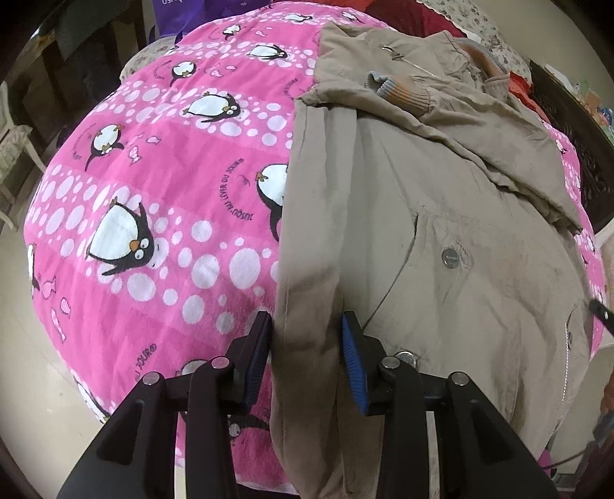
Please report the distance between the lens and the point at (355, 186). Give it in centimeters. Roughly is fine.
15 cm

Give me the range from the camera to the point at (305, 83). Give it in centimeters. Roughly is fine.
21 cm

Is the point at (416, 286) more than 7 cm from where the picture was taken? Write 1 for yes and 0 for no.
1

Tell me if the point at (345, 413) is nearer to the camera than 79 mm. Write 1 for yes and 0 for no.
0

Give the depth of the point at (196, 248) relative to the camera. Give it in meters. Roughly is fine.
0.13 m

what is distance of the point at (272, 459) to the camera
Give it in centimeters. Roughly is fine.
9 cm

